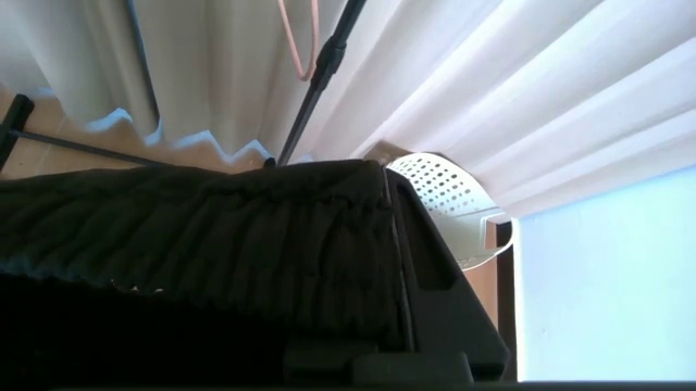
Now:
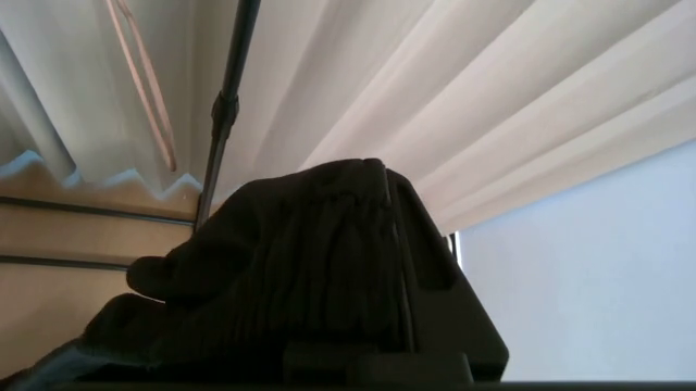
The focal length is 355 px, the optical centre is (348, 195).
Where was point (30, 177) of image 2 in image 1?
[119, 134]
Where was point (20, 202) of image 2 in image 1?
[110, 154]
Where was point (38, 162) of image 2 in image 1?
[127, 121]
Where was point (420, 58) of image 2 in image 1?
[513, 22]
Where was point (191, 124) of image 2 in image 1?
[269, 87]
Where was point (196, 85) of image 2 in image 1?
[281, 46]
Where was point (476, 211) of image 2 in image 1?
[541, 197]
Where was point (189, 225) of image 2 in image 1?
hidden
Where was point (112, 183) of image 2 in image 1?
[188, 143]
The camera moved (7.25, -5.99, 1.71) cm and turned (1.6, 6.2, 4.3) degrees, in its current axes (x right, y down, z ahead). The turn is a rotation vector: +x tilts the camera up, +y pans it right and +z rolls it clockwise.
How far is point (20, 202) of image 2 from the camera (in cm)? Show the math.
Same point in image 1: (110, 154)
Lens distortion: too large to triangulate
Estimated depth ≈ 101.9 cm
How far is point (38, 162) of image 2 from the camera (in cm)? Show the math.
Same point in image 1: (127, 121)
Lens distortion: small
Without the rotation = (127, 121) rotated by (-1.6, -6.2, -4.3) degrees = (66, 145)
Shift in x = 66 − 38 = 28 px
Pixels from centre = 66 − 348 = -282 px
Depth = (focal length × move right − pixels from centre × move ahead) / shift = (355 × 7.25 − (-282) × 1.71) / 28 = (2573.75 − (-482.22)) / 28 = 3055.97 / 28 = 109.1 cm
